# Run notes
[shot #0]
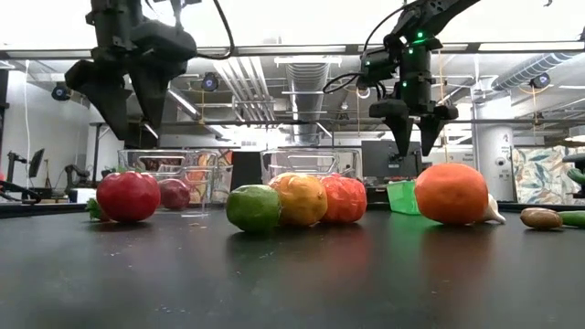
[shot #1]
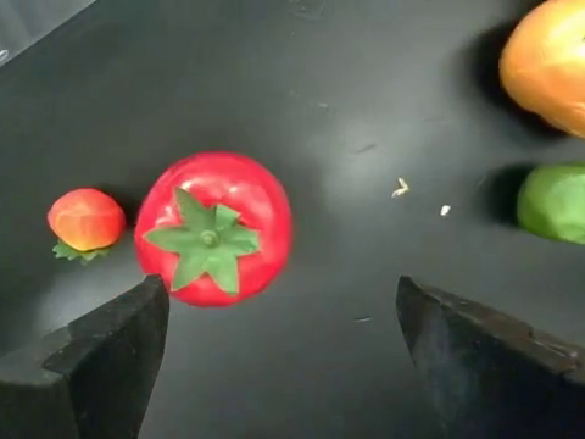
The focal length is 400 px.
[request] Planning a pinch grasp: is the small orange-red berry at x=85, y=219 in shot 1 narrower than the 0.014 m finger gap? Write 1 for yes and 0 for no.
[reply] 0
